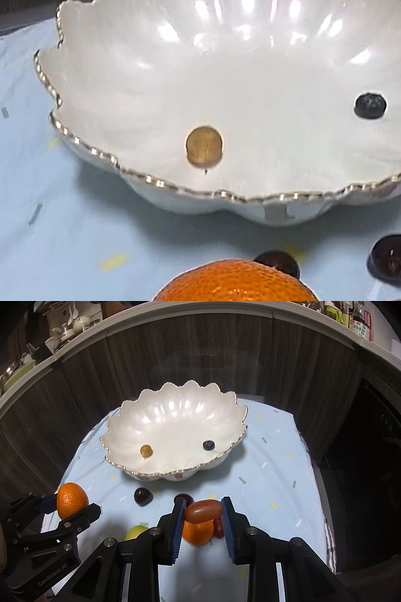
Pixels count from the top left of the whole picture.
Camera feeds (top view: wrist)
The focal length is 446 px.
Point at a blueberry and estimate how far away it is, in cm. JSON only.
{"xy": [370, 104], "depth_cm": 29.2}
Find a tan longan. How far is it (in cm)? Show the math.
Location: (203, 146)
Endpoints: (204, 125), (204, 169)
Size in the image = 169 - 125 = 44 px
Actual size ≈ 2.7 cm
Distance from the camera = focal length · actual size / size in the image = 446 · 2.7 / 44 = 27.4 cm
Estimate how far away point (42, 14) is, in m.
0.53
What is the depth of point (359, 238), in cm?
24.9
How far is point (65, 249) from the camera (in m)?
0.24
